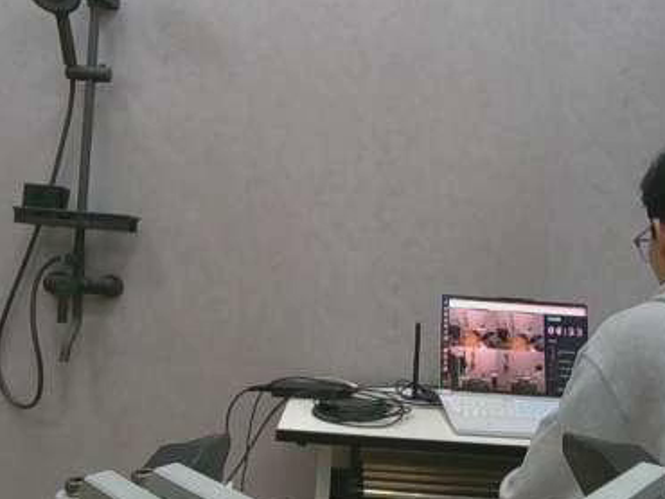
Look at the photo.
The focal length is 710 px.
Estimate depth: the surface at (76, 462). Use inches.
I'd say 71.0 inches.
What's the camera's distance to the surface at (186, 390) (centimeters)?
Maybe 180.6 centimeters.
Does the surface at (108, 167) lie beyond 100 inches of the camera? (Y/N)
N
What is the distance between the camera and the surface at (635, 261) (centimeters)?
Depth: 174.6 centimeters.
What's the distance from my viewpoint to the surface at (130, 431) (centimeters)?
The camera is 180.9 centimeters from the surface at (130, 431).
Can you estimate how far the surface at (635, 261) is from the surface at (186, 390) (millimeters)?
They're about 1190 millimeters apart.
